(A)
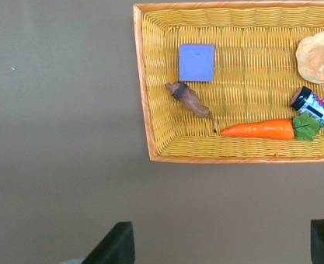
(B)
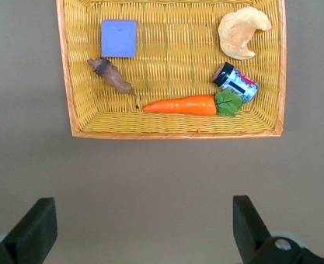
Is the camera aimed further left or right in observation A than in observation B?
Left

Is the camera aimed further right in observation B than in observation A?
Yes

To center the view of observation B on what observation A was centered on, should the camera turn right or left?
Left

